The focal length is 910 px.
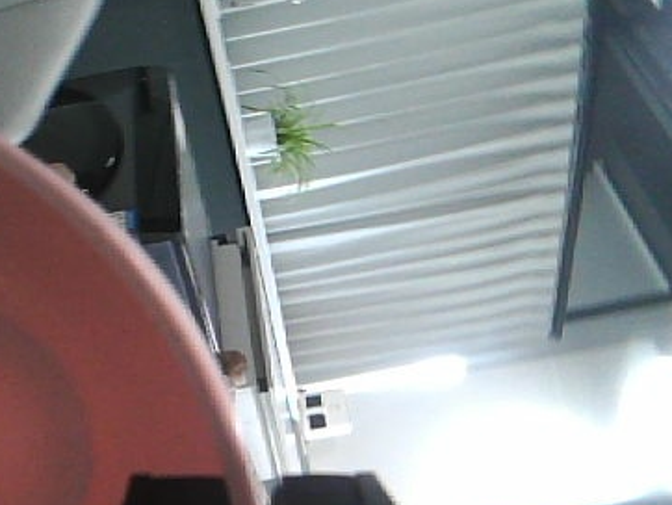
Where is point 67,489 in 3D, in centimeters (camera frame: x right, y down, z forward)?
(-4.7, 4.1, 15.5)

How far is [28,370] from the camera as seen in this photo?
15.3cm

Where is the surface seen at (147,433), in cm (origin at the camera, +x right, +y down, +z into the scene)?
(-3.0, 2.9, 14.4)

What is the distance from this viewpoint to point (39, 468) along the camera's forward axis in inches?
6.12

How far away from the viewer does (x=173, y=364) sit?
134 millimetres

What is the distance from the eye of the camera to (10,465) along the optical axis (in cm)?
15.6

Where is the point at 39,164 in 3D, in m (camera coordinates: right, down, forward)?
(-0.034, -0.010, 0.103)

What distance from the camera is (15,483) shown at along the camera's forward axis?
15.6cm

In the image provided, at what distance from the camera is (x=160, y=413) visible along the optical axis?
0.461ft

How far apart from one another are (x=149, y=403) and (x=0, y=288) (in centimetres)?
3.2

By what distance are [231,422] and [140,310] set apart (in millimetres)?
36

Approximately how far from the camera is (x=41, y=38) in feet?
3.236

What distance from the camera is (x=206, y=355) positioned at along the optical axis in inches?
4.19

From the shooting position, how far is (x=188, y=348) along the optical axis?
0.344ft
